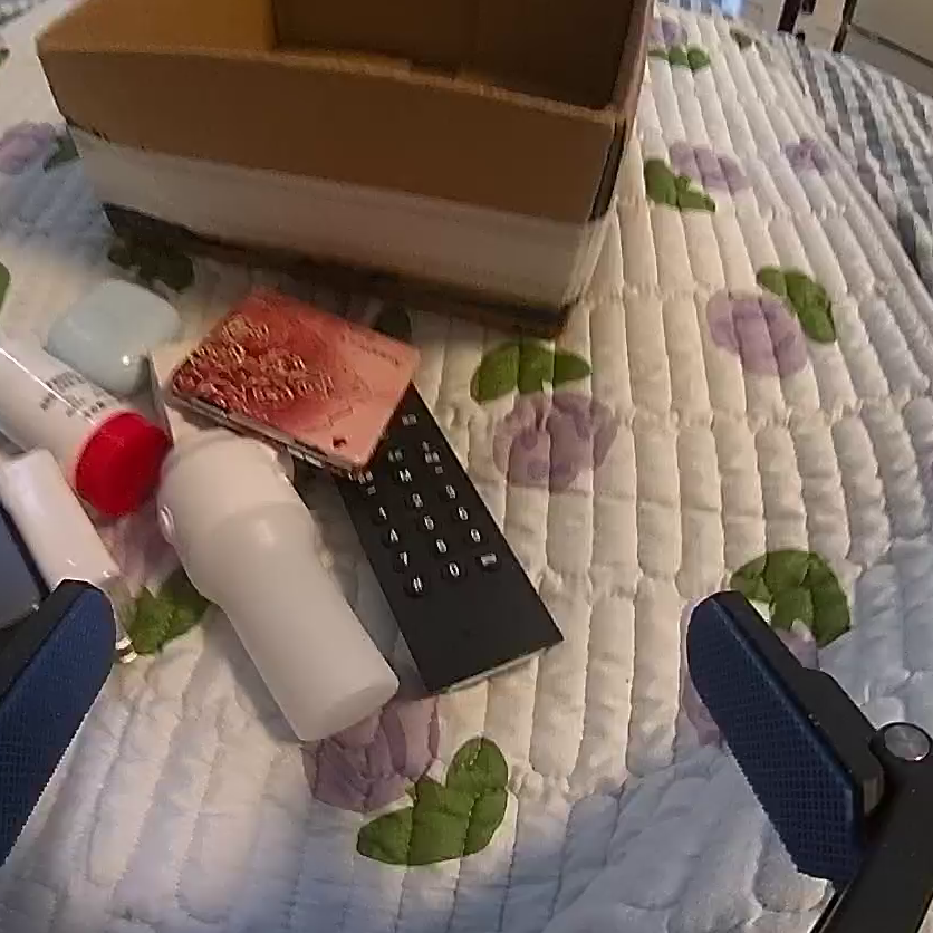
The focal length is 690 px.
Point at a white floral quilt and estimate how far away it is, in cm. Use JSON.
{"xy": [628, 534], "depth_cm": 21.0}
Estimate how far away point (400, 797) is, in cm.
16.5
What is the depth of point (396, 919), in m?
0.142
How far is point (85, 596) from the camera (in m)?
0.092
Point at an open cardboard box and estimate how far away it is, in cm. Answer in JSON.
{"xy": [350, 86], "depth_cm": 18.7}
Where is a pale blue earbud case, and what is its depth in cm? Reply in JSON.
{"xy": [108, 321], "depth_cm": 25.1}
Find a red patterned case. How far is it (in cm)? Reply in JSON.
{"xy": [292, 376], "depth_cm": 22.7}
